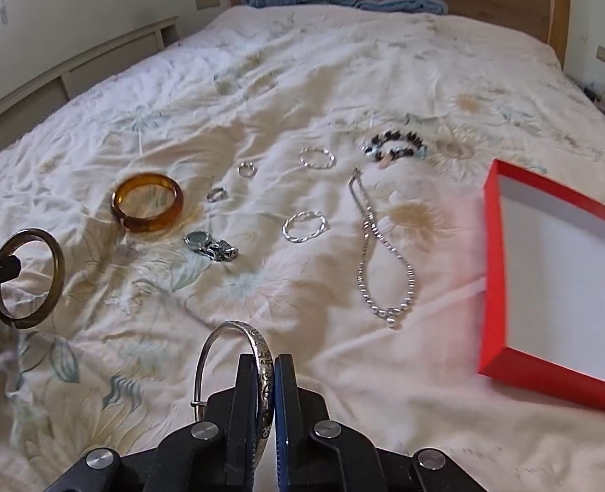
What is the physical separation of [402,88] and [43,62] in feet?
5.071

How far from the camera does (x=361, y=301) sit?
242 mm

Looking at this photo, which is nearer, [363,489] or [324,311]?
[363,489]

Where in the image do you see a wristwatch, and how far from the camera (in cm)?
[211, 247], 28.6 cm

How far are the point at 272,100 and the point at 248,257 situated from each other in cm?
28.0

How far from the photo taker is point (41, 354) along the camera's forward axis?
0.196 meters

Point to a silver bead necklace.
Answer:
(371, 255)

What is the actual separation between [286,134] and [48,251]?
31.4cm

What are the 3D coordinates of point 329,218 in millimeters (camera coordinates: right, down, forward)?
(25, -25, 305)

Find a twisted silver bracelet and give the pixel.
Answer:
[303, 225]

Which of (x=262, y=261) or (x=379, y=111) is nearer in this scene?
(x=262, y=261)

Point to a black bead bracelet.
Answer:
(393,146)

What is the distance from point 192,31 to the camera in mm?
1832

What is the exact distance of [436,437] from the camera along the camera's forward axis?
0.162 m

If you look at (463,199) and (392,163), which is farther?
(392,163)

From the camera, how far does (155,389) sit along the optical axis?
0.609 feet

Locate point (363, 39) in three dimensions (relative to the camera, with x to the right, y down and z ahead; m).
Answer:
(0.196, -0.614, 0.855)

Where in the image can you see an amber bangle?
[148, 203]

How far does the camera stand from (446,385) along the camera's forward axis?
0.608ft

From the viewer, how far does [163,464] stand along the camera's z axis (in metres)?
0.057

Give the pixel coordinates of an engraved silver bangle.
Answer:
(235, 337)

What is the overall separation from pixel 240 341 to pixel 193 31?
230.6cm

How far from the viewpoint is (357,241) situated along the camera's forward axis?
0.281 m
